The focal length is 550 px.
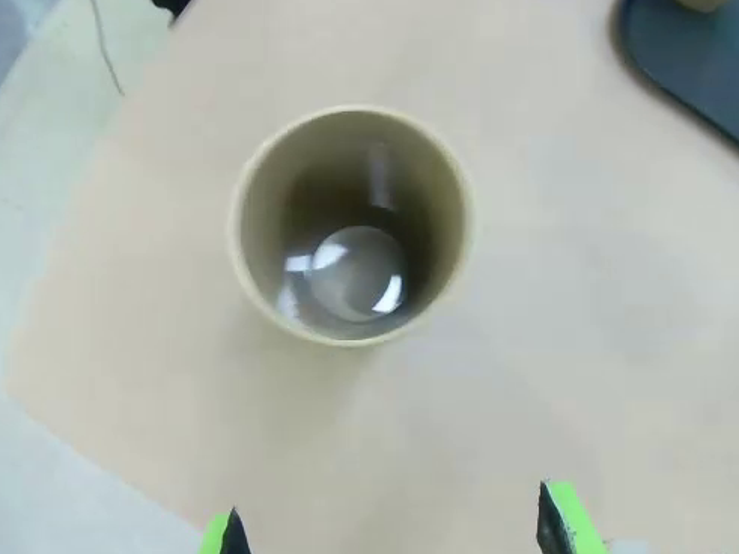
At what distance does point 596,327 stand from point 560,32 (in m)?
0.22

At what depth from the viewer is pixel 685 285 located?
344 mm

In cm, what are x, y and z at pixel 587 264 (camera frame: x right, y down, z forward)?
(14.5, -1.0, 34.3)

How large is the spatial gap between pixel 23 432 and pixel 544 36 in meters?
1.33

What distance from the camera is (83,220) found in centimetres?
33.7

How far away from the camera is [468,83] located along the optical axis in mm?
354

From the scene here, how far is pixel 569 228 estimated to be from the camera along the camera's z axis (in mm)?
345

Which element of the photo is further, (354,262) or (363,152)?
(354,262)

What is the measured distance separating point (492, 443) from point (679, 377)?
0.477 feet

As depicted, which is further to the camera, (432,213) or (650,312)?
(650,312)

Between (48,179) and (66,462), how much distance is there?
0.68 metres

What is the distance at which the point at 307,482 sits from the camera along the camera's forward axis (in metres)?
0.32

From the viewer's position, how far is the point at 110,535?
1076 mm

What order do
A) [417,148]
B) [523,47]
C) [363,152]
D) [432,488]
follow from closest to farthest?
[417,148], [363,152], [432,488], [523,47]

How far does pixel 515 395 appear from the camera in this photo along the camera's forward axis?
1.094 feet

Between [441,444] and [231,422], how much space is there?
13.3cm

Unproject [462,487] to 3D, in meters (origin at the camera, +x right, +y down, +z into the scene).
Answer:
(0.059, 0.134, 0.327)

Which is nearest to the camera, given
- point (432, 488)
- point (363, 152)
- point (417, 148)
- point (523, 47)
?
point (417, 148)

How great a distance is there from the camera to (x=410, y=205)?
0.28 metres

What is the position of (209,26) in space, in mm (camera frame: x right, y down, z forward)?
(-115, -181, 355)

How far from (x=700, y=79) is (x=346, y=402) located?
14.23 inches

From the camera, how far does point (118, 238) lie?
33.6 centimetres

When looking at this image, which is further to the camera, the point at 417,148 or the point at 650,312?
the point at 650,312
